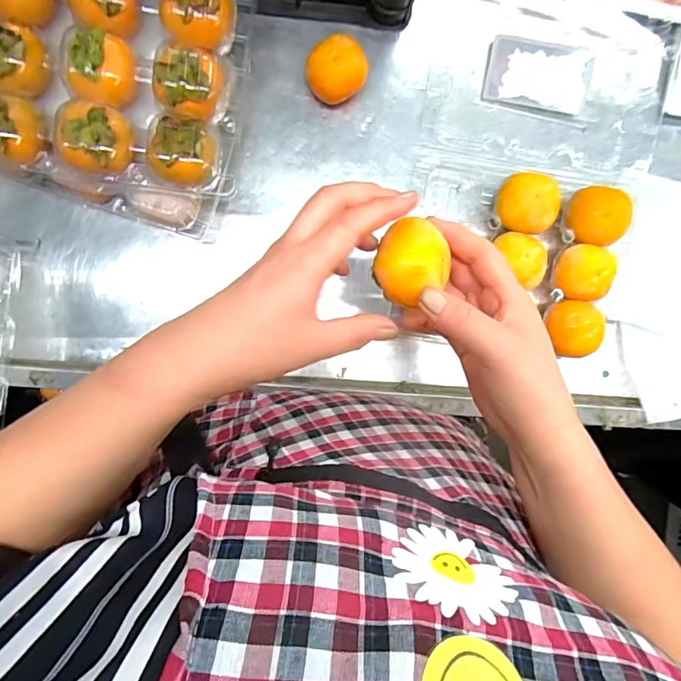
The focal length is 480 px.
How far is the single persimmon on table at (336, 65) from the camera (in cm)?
44.0
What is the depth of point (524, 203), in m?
0.43
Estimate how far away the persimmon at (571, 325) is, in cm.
46.6
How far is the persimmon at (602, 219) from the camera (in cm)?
45.7
